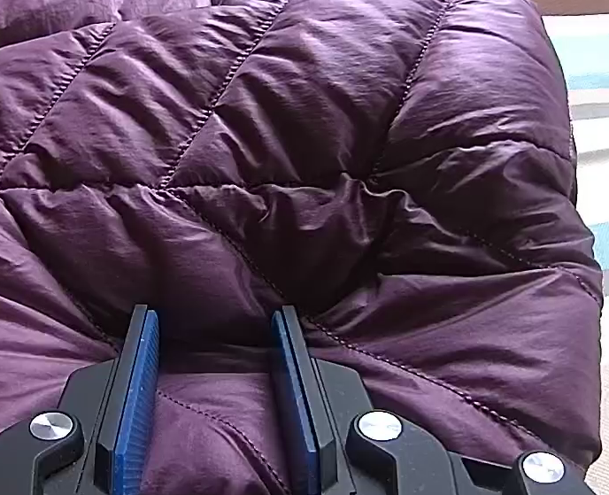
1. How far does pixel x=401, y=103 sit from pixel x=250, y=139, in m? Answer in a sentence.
The 3D distance between pixel x=250, y=139 and pixel x=401, y=103 comes to 0.035 m.
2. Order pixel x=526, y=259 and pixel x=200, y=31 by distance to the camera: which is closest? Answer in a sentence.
Between pixel x=526, y=259 and pixel x=200, y=31, the one closer to the camera is pixel x=526, y=259.
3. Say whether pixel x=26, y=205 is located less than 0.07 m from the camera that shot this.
No.
